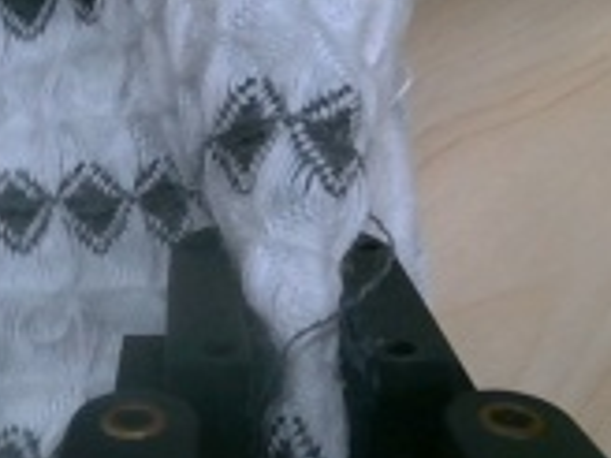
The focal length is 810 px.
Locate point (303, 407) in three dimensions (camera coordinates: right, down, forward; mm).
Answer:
(0, 18, 82)

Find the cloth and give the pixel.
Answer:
(42, 132)

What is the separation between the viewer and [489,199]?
0.143m

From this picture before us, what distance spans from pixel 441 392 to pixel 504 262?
65 mm

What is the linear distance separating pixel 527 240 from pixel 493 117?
24 mm

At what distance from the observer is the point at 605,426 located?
0.130m

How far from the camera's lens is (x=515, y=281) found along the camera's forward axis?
138mm

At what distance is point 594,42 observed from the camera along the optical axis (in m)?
0.163

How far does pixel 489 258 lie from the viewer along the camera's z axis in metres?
0.138

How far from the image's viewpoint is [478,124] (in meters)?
0.149

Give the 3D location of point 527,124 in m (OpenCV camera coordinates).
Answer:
(0.039, -0.019, 0.151)

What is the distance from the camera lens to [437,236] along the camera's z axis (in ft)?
0.452

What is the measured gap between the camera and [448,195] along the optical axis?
0.464ft
